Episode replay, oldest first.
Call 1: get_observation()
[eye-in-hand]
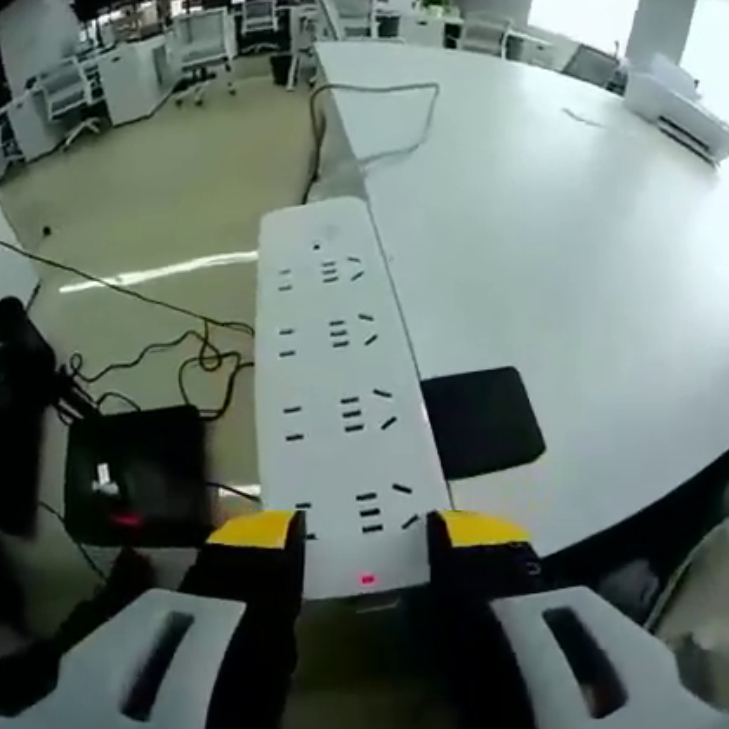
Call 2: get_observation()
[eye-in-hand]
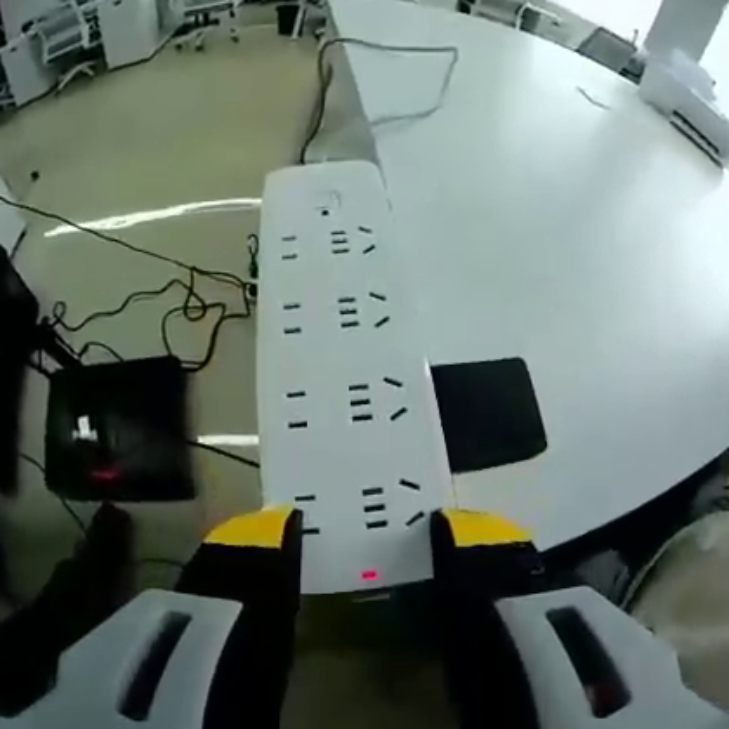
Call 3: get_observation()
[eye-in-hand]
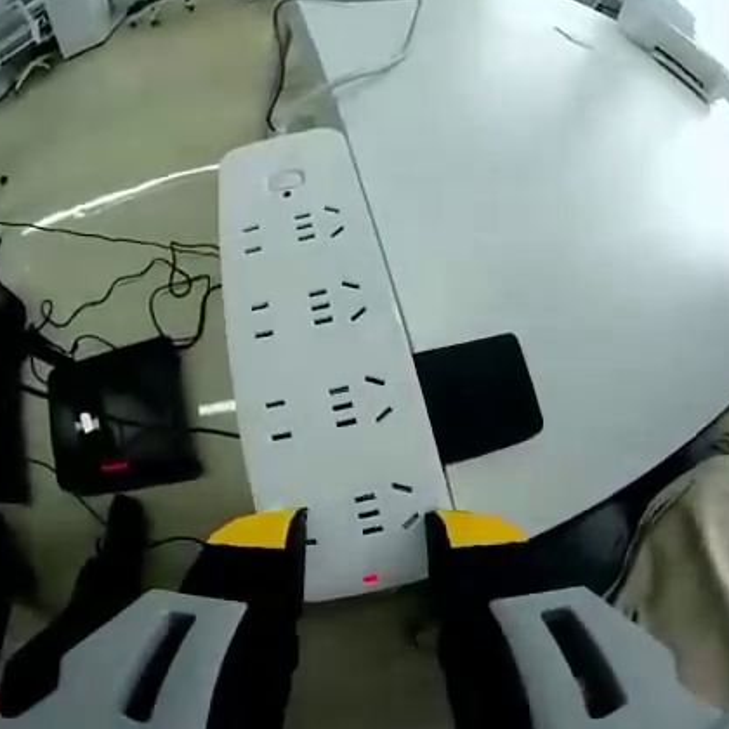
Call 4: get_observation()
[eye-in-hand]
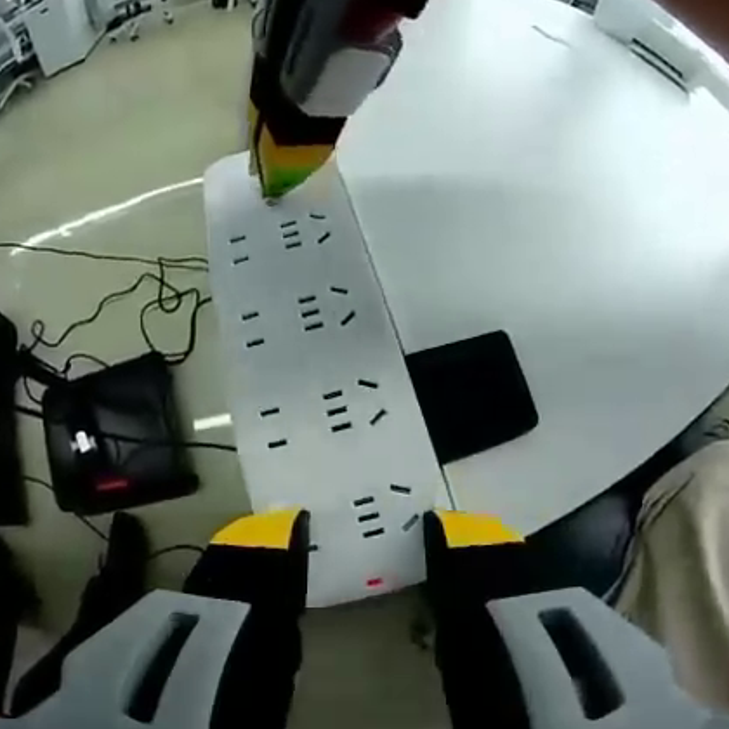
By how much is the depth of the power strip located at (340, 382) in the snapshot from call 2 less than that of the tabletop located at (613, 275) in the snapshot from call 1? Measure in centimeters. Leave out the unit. 8.7
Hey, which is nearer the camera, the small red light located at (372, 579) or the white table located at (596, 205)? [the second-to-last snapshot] small red light
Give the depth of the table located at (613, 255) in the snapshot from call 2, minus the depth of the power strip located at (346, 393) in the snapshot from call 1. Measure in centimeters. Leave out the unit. 7.6
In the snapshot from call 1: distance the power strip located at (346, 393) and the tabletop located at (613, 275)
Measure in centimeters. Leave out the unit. 23.2
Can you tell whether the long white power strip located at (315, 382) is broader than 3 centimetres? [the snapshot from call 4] yes
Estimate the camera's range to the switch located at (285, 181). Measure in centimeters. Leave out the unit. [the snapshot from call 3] 17.2
